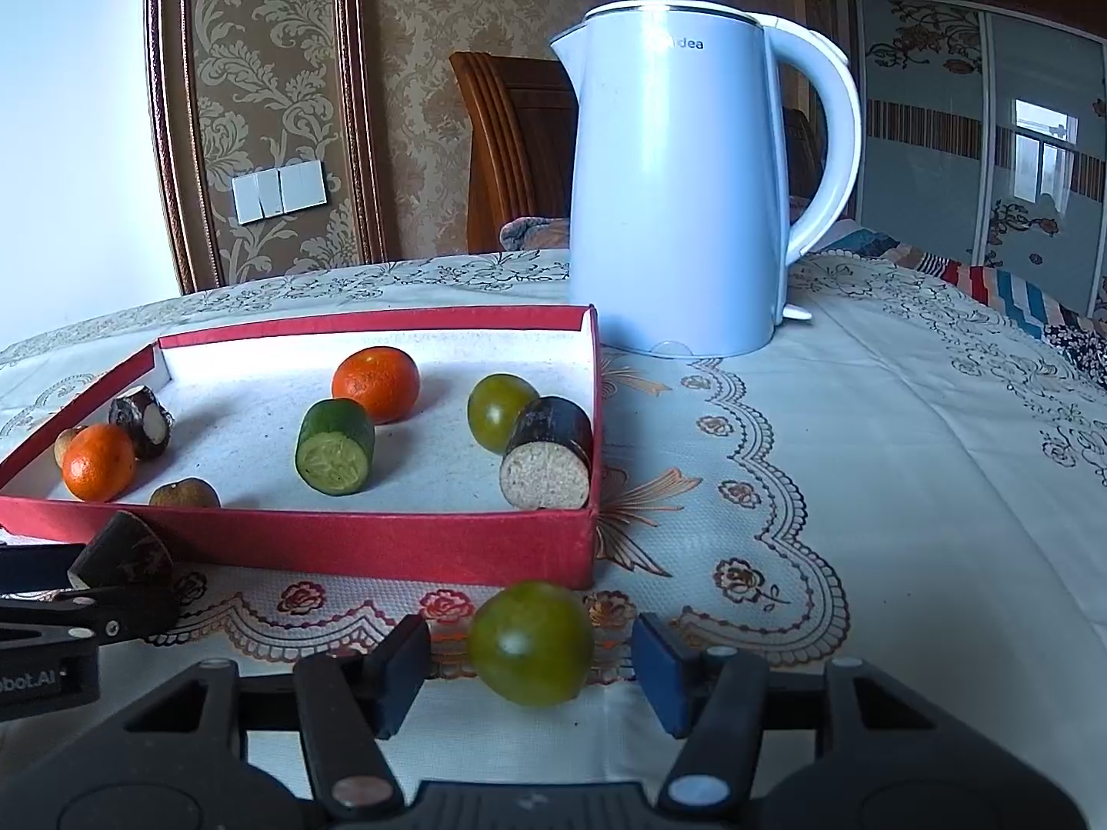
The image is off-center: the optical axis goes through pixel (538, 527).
Q: Relative to the camera, what is the 3D location of the white electric kettle? Give three values in inches along the axes x right, y up, z backward.
A: 3.6, 5.8, -12.4
